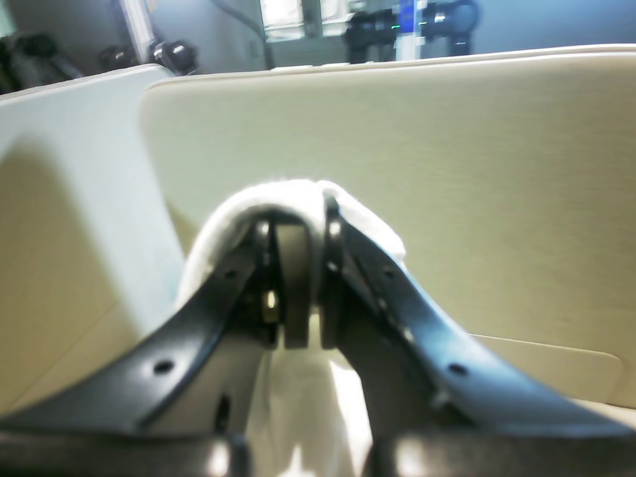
(1) Estimate depth: the point at (x=34, y=226). (in centimeters)
Solution: around 48.0 cm
(2) How far is it from the point at (x=34, y=226) over to the point at (x=593, y=366) in centimeters?
Solution: around 75.9 cm
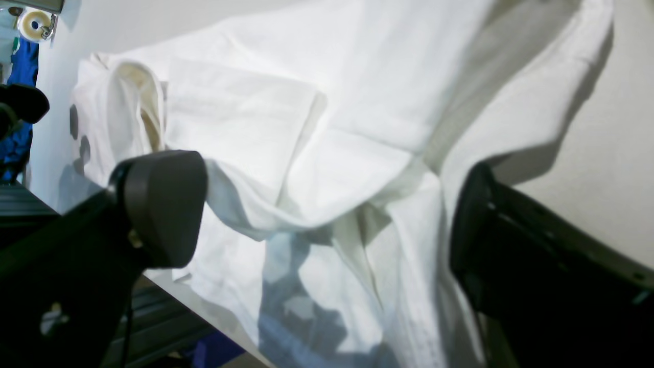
(3) Estimate depth: the point at (x=620, y=62). (in centimeters)
Solution: around 7.7 cm
(4) How far is it from the point at (x=609, y=129) over to the point at (x=649, y=67) in centimeters?
Solution: around 1.8 cm
